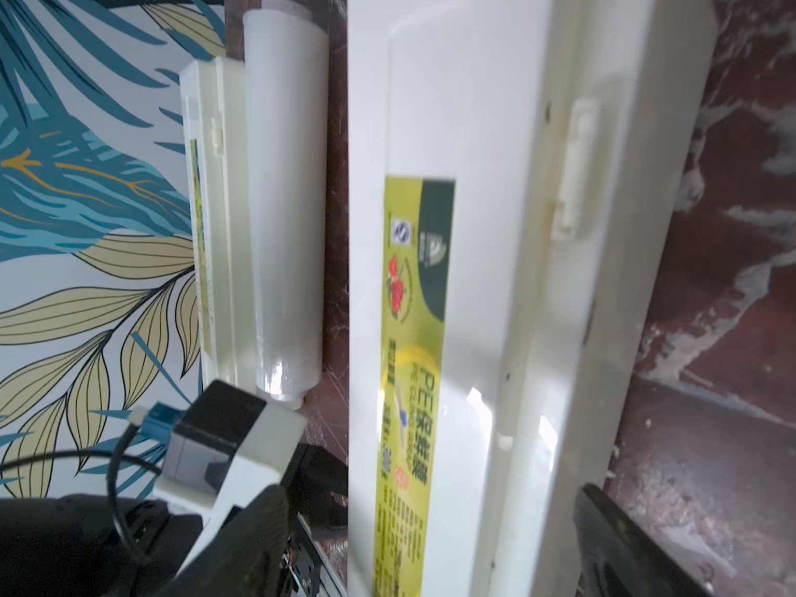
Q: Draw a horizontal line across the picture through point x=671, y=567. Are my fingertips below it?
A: No
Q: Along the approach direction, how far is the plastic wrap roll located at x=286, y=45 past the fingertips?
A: 26 cm
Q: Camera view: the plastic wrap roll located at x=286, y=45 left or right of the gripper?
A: Left
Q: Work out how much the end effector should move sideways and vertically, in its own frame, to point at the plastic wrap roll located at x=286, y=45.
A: Left by 11 cm and up by 13 cm
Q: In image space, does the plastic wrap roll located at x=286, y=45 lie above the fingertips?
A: Yes
